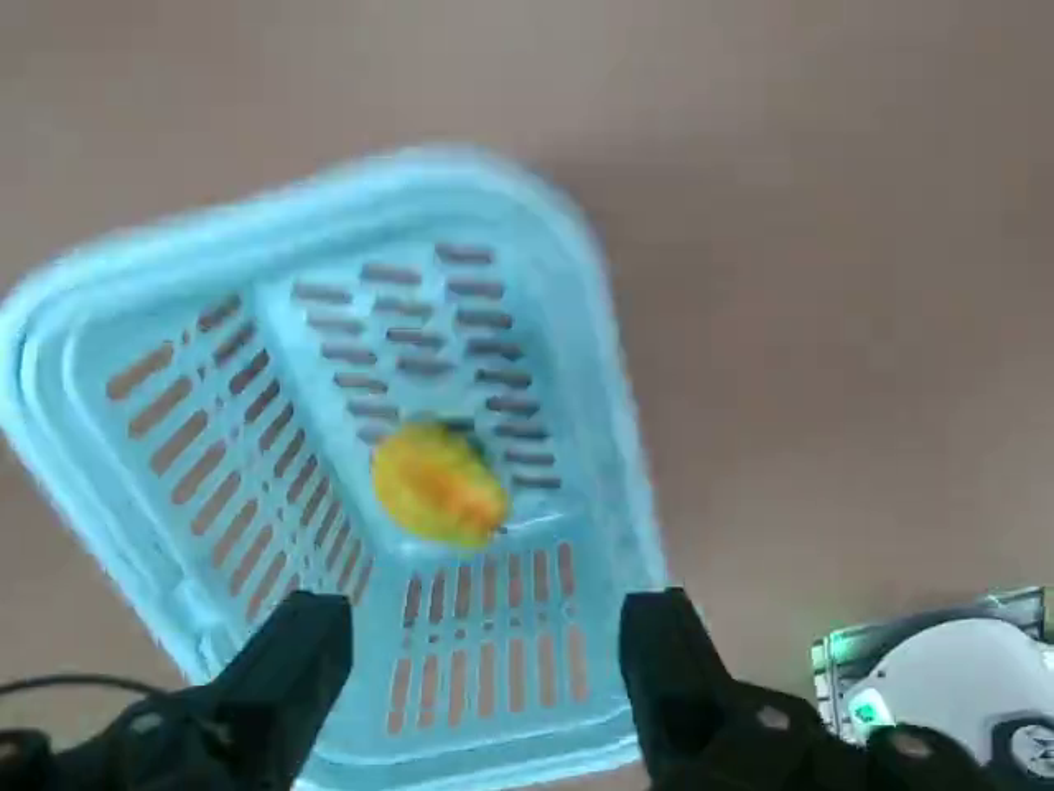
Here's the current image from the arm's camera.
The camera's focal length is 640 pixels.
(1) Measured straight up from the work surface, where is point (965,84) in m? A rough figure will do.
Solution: about 0.00 metres
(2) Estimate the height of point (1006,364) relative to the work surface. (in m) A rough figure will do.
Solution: about 0.00 metres
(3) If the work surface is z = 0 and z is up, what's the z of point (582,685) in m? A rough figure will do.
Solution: about 0.14 metres
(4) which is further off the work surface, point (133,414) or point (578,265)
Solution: point (578,265)
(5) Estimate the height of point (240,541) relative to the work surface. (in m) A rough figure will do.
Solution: about 0.13 metres
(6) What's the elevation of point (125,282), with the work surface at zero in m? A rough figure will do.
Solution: about 0.18 metres
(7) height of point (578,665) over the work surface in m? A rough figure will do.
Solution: about 0.13 metres
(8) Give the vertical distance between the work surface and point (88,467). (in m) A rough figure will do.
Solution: about 0.17 metres
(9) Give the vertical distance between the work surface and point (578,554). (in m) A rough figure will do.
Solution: about 0.05 metres
